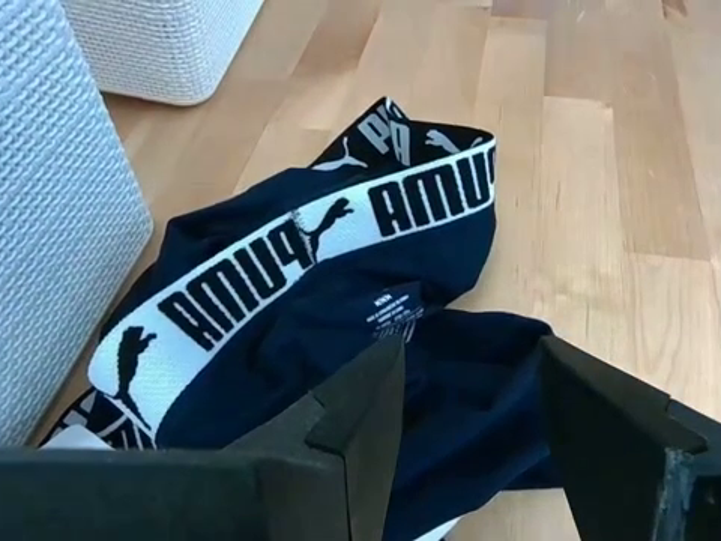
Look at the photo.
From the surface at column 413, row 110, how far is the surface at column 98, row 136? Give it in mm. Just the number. 195
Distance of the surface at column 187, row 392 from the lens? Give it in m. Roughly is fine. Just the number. 0.17
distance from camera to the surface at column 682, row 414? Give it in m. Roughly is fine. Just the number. 0.06
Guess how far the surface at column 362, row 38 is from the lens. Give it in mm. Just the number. 390
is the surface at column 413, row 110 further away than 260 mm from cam Yep
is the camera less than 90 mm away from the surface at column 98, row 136 Nope
